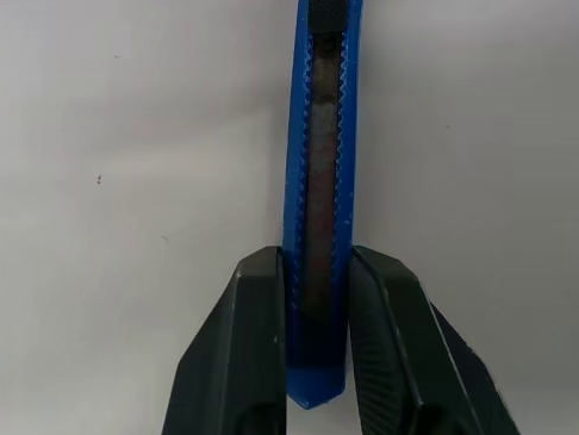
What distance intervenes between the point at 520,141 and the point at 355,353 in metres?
0.059

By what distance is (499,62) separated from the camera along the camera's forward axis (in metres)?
0.104

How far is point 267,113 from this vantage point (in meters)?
0.108

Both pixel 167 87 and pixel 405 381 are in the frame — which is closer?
pixel 405 381

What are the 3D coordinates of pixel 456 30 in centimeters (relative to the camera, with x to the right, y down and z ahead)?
(3.7, -4.1, 10.5)

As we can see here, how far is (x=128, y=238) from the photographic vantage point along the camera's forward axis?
0.360 ft

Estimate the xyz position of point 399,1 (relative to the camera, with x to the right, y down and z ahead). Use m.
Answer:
(0.024, -0.048, 0.105)

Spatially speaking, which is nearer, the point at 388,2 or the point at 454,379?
the point at 454,379

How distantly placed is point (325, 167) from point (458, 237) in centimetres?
3.4

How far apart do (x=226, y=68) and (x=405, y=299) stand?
0.068 meters

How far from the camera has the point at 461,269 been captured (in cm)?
10.2

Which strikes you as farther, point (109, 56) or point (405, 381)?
point (109, 56)

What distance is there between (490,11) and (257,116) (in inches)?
2.22

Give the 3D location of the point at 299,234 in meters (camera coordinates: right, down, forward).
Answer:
(0.002, 0.003, 0.092)

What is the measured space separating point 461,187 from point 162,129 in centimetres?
6.9

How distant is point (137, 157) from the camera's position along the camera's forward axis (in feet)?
0.364

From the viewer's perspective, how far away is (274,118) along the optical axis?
0.107 m

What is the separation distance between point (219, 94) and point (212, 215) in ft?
0.091

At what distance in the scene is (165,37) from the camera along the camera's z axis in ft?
0.364

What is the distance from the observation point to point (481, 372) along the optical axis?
63mm

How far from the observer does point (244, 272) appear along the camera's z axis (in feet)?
0.253
